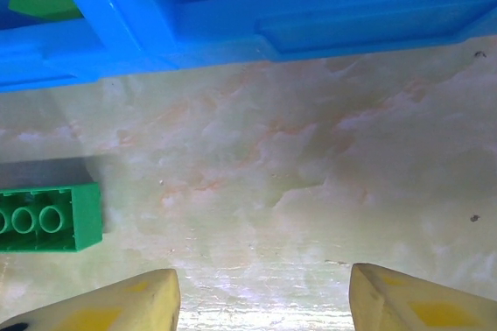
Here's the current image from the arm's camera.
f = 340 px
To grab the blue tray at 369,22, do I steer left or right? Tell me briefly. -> To reach the blue tray at 369,22, the hand has to go right.
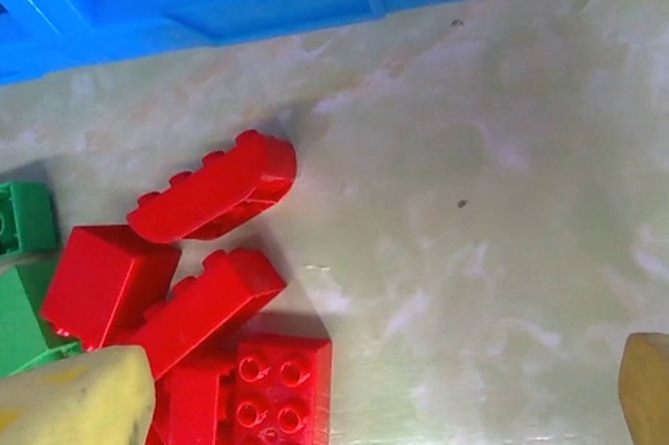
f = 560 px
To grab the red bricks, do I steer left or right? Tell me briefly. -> To reach the red bricks, the hand has to go left.
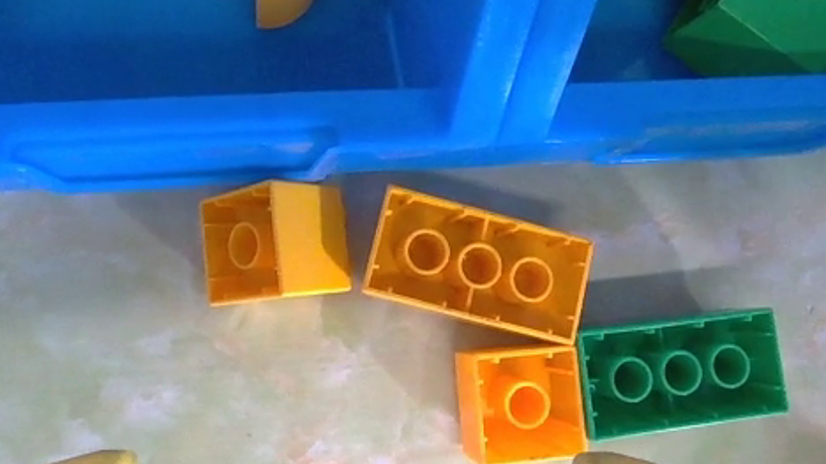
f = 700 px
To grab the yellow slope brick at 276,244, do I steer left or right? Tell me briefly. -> To reach the yellow slope brick at 276,244, the hand has to go left.
